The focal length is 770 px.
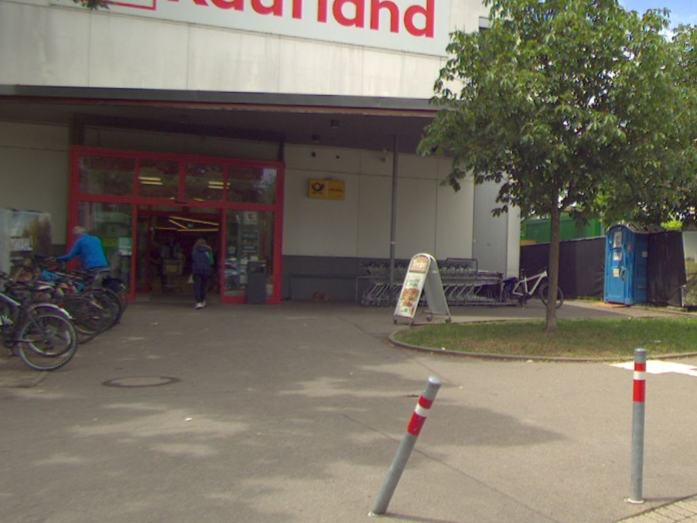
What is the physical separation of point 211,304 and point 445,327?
7.36m

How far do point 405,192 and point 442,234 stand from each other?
166cm

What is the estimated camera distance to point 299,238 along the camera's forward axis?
22644 mm

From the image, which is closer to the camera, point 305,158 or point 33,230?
point 33,230

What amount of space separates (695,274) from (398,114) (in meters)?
8.21

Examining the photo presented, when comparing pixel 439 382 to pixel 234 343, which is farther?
pixel 234 343

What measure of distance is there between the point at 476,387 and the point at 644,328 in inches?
245

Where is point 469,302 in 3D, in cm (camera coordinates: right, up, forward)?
(315, -101, 1968)

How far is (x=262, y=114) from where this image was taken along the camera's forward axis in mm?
18671

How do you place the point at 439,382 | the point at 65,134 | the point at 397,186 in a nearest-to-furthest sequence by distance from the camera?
1. the point at 439,382
2. the point at 65,134
3. the point at 397,186

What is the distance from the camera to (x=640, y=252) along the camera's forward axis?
1995 cm

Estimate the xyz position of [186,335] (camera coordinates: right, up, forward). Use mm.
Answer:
(-2573, -1172, 13331)

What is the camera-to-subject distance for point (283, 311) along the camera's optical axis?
1745cm

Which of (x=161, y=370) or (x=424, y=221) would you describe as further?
(x=424, y=221)

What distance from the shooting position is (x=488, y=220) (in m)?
23.6

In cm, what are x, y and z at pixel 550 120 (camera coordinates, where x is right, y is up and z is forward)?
(352, 239, 1309)

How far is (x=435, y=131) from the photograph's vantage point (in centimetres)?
1487

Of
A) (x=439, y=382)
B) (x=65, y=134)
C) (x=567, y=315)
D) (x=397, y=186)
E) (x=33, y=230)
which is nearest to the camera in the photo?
(x=439, y=382)

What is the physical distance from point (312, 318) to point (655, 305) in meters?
9.08

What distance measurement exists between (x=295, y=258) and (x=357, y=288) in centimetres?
344

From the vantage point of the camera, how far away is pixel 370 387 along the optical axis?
8.45 m

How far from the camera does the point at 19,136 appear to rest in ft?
70.3

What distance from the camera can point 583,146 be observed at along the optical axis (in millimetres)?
12770
